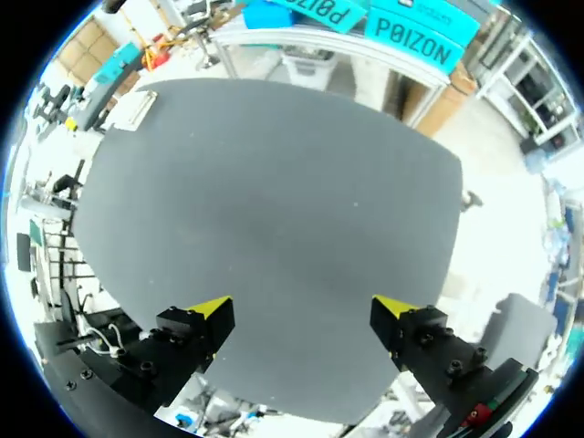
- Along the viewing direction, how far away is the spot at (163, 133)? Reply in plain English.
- Measured from the camera, the spot at (163, 133) is 37.0cm away.
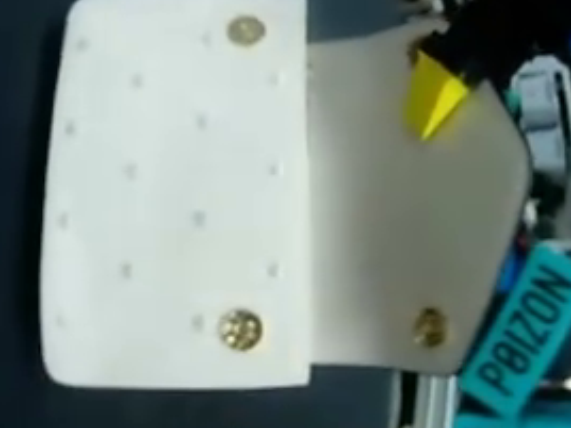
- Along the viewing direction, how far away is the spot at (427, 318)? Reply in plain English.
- Measured from the camera, the spot at (427, 318) is 20.6cm away.
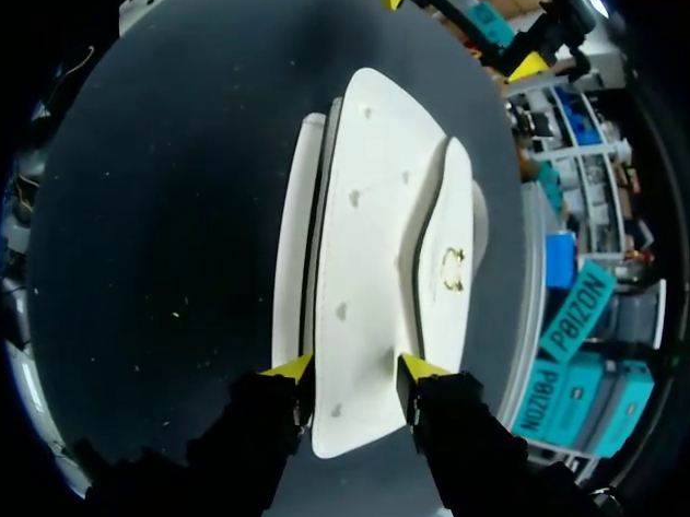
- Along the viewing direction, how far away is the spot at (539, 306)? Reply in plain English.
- Measured from the camera, the spot at (539, 306) is 57.5cm away.
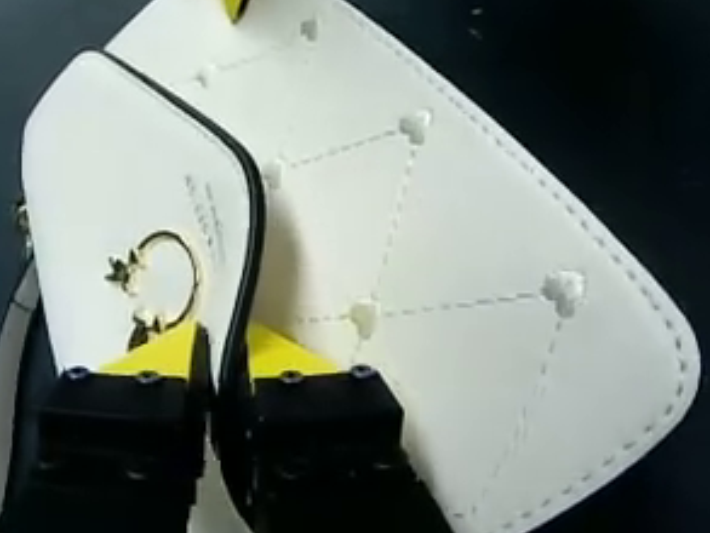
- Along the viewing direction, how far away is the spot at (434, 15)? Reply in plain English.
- Measured from the camera, the spot at (434, 15) is 18.2cm away.
